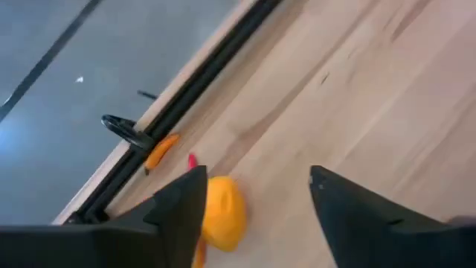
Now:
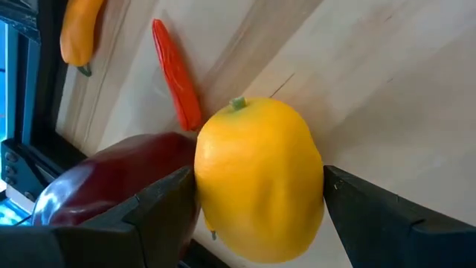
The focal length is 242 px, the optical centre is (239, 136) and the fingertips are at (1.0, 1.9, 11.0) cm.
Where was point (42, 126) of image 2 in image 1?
[100, 207]
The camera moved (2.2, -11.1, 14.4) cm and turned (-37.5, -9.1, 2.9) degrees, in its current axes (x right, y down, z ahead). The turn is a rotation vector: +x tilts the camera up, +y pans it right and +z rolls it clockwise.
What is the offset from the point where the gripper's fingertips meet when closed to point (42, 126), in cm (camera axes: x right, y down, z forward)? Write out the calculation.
Match in image 1: (100, 207)
Lens distortion: small
With the camera's turn undone = (100, 207) rotated by (37.5, 9.1, -2.9) degrees = (145, 49)
Shift in x = 145 − 42 = 103 px
Pixels from centre = 145 − 239 = -94 px
Depth = (focal length × move right − pixels from centre × move ahead) / shift = (242 × 2.2 − (-94) × 14.4) / 103 = (532.4 − (-1353.6)) / 103 = 1886 / 103 = 18.3 cm
Right of the camera ≈ -15.1 cm
Down from the camera ≈ -0.8 cm
From the fingertips = (right, down, depth) − fingertips = (-15.1, -0.8, 18.3) − (1.0, 1.9, 11.0) = (-16.1, -2.7, 7.3) cm
Between the fingers? no
